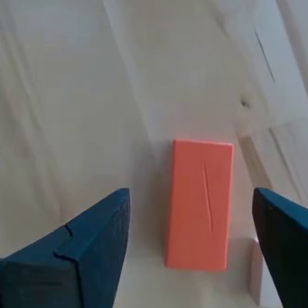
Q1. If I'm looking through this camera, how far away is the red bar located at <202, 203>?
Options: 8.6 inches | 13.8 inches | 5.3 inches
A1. 5.3 inches

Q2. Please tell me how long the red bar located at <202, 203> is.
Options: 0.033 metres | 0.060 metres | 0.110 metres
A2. 0.060 metres

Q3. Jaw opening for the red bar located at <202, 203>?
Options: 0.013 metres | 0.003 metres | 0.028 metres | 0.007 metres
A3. 0.028 metres

